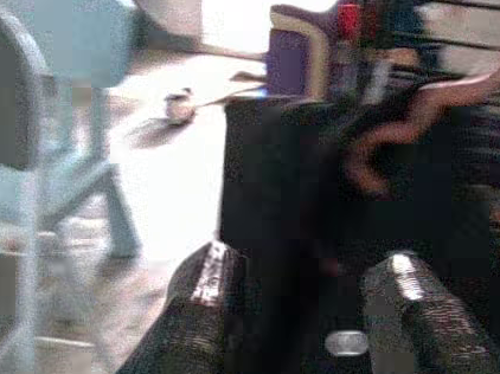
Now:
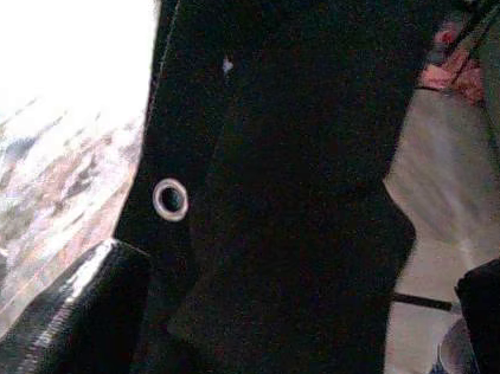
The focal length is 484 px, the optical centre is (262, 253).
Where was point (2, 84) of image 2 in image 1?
[147, 246]
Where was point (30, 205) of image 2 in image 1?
hidden
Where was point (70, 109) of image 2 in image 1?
hidden
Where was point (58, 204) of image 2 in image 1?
hidden
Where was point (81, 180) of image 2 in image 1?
hidden
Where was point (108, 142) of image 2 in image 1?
hidden
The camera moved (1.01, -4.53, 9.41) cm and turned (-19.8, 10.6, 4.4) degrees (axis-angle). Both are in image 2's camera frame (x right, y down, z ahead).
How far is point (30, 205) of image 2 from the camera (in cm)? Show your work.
In image 1: hidden, so can't triangulate
Depth by eye ~ 90.9 cm
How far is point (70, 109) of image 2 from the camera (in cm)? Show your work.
In image 1: hidden, so can't triangulate
Depth by eye ~ 103.9 cm
